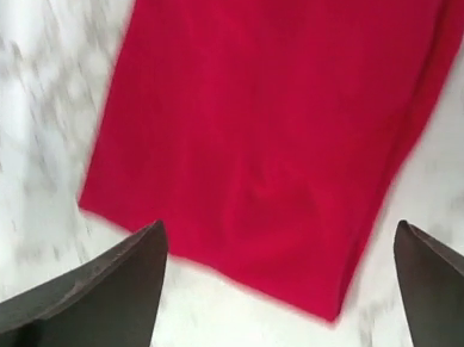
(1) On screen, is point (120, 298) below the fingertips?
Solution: Yes.
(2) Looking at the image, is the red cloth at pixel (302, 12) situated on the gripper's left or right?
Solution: The red cloth at pixel (302, 12)? right.
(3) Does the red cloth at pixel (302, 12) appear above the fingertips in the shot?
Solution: Yes.
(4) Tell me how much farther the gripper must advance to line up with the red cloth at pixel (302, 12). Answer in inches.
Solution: About 4.8 in along the axis.
